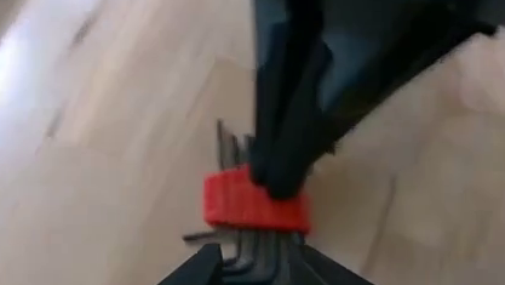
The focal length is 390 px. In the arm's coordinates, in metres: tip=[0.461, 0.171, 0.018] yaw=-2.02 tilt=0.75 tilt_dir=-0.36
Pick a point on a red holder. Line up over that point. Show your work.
Red holder: at (254, 200)
Where the gripper would land: (256, 274)
Error right in the picture ≈ 0.001 m
Error up in the picture ≈ 0.024 m
Picture right, in the arm's axes = (cos(yaw), sin(yaw)) = (cos(-2.02), sin(-2.02)) = (-0.434, -0.901)
Picture up, in the arm's axes = (-sin(yaw), cos(yaw)) = (0.901, -0.434)
Move = error right × picture right + error up × picture up = 0.001 × (-0.434, -0.901) + 0.024 × (0.901, -0.434) = (0.021, -0.011) m
Goal = tip + move = (0.461, 0.171) + (0.021, -0.011) = (0.482, 0.160) m
Distance to move = √(0.021² + (-0.011)²) = 0.024 m
Lined up to begin with (within 0.02 m)? 0.024 ≥ 0.02, so no
